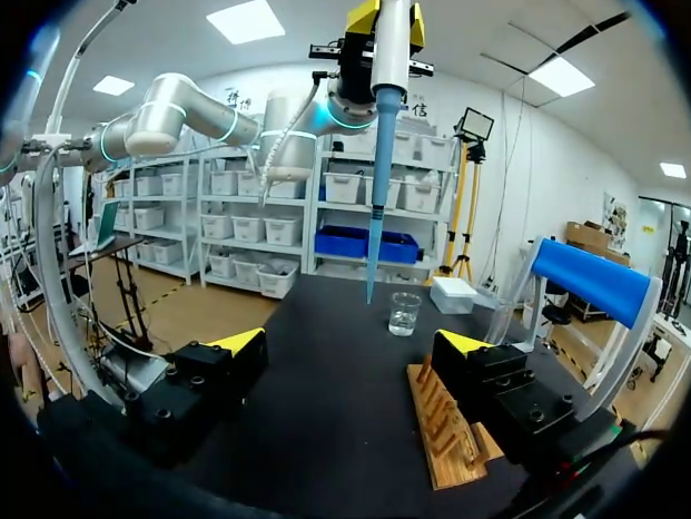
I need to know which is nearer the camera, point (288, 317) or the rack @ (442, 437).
rack @ (442, 437)
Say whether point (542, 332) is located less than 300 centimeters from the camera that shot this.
Yep
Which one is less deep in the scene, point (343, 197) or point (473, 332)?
point (473, 332)
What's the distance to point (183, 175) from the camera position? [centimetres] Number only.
189.5
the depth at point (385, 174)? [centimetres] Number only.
13.9
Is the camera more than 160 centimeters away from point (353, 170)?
Yep
